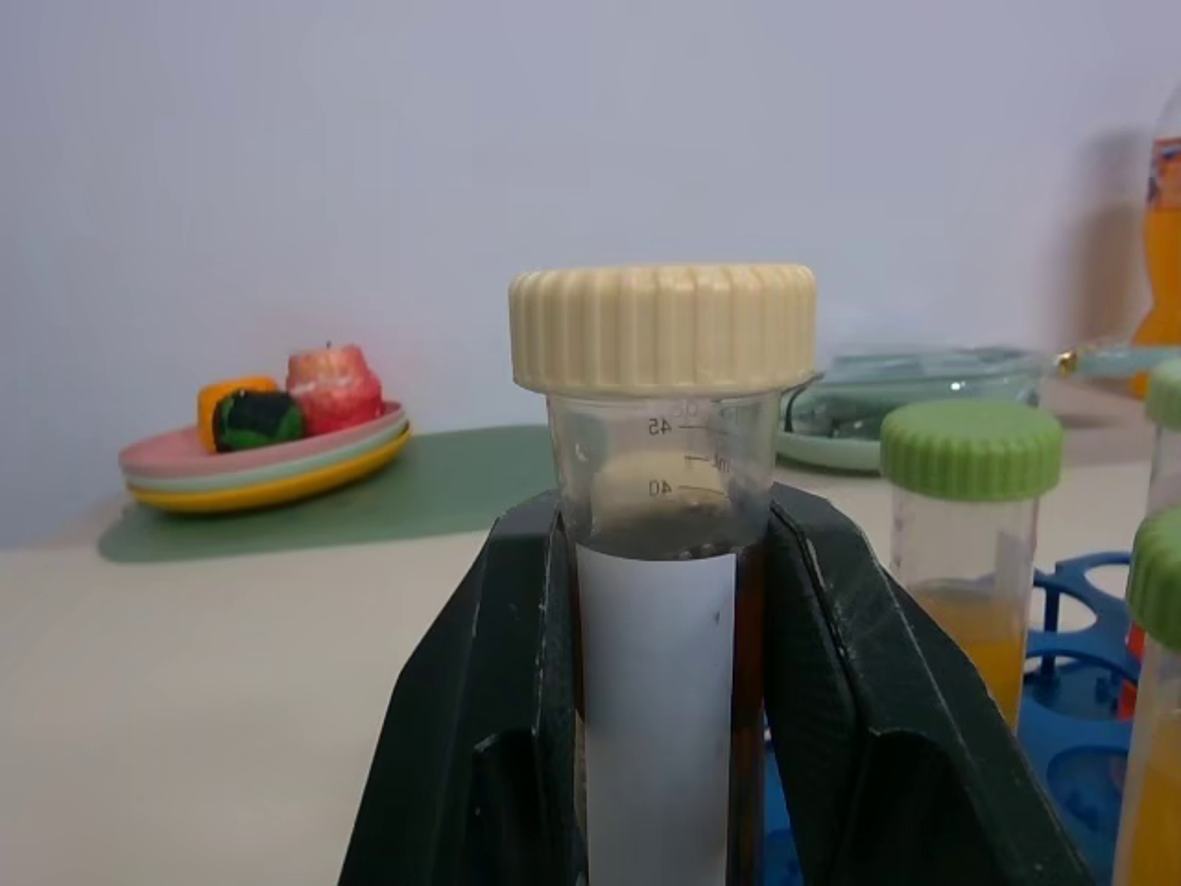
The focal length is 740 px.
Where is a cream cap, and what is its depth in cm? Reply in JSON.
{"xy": [661, 331], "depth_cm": 6.8}
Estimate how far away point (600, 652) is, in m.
0.081
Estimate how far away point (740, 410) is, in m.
0.074
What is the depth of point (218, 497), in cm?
45.1
